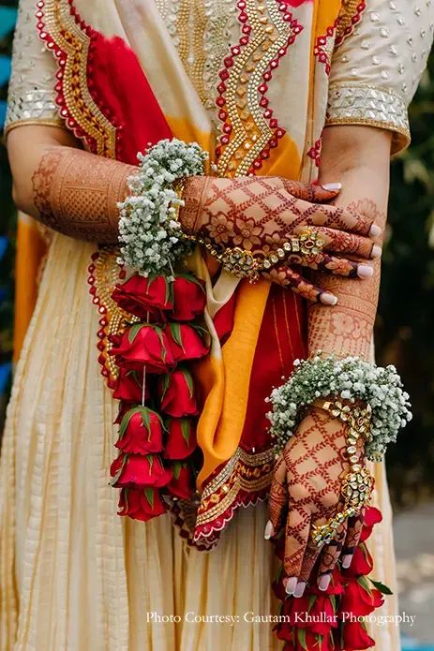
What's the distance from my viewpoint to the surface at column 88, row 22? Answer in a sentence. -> The image puts the surface at column 88, row 22 at a depth of 1.26 m.
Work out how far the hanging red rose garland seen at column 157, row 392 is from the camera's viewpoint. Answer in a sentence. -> Looking through the camera, the hanging red rose garland seen at column 157, row 392 is about 1.24 m away.
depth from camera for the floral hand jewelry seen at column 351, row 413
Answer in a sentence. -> Measured from the camera, the floral hand jewelry seen at column 351, row 413 is 1.18 m away.
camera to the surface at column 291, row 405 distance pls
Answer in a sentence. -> Relative to the camera, the surface at column 291, row 405 sits at a depth of 1.19 m.
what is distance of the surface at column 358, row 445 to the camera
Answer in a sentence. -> The estimated depth of the surface at column 358, row 445 from the camera is 1.18 m.
